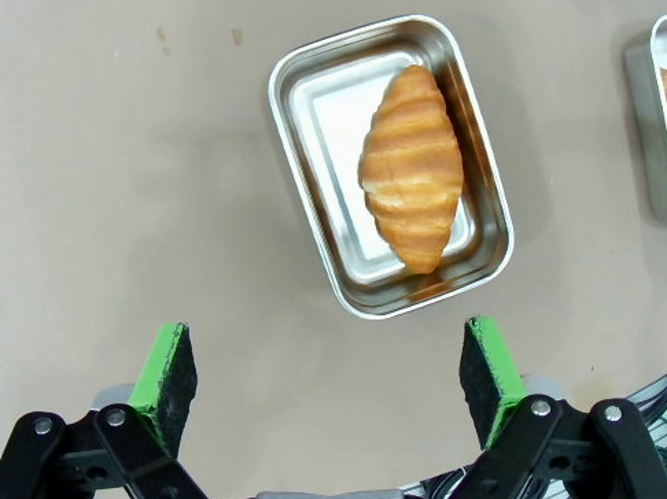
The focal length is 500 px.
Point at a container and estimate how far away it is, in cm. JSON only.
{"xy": [328, 85], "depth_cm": 35.6}
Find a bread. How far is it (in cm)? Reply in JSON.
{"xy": [411, 162], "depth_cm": 32.2}
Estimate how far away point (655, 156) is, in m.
0.349
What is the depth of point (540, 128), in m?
0.364
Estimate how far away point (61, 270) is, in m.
0.368
